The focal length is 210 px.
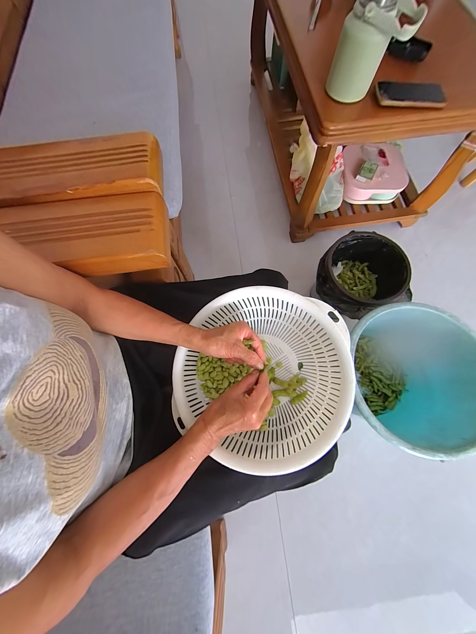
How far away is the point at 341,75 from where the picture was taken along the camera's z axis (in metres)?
0.49

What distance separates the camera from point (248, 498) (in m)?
0.30

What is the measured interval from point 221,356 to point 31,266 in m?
0.24

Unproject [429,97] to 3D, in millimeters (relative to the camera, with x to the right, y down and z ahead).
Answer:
(456, -523, 501)

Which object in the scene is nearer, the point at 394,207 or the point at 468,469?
the point at 468,469

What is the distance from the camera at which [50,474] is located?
0.544 ft

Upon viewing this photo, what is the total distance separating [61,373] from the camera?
193mm

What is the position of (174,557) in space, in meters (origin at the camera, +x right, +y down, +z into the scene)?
(-0.094, 0.357, 0.311)

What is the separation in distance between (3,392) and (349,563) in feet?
2.92

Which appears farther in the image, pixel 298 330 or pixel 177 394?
pixel 298 330

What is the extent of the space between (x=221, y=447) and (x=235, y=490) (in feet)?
0.18

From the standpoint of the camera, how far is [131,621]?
28.9 centimetres

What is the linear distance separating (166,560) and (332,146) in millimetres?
914

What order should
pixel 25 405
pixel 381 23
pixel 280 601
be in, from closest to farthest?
1. pixel 25 405
2. pixel 381 23
3. pixel 280 601

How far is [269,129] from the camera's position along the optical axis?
1052 mm

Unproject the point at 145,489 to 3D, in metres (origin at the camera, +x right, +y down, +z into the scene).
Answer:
(-0.108, 0.202, 0.246)

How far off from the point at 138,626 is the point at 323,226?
3.617 feet

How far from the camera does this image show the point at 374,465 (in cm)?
66.8

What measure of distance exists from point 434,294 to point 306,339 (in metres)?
0.77

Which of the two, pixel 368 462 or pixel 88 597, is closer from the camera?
pixel 88 597

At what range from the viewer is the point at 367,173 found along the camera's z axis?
2.619ft

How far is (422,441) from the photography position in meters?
0.47

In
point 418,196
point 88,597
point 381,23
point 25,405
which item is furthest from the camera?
point 418,196
